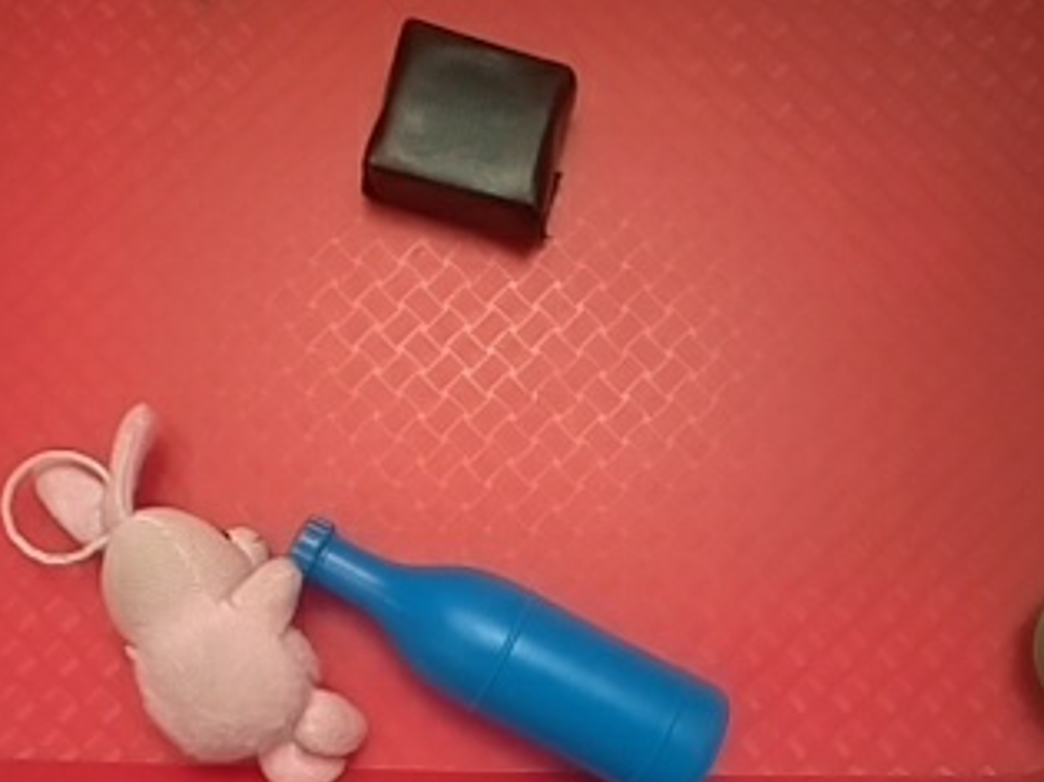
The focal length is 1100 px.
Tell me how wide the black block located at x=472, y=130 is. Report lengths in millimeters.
The black block located at x=472, y=130 has a width of 47 mm.

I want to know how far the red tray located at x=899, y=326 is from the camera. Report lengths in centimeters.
The range from the camera to the red tray located at x=899, y=326 is 29.1 cm.

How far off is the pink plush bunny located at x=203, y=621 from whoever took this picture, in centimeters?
The camera is separated from the pink plush bunny located at x=203, y=621 by 27.0 cm.

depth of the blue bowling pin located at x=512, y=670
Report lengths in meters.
The estimated depth of the blue bowling pin located at x=512, y=670 from the camera is 0.266 m.

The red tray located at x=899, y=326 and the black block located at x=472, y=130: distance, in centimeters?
The estimated distance from the black block located at x=472, y=130 to the red tray located at x=899, y=326 is 12.6 cm.

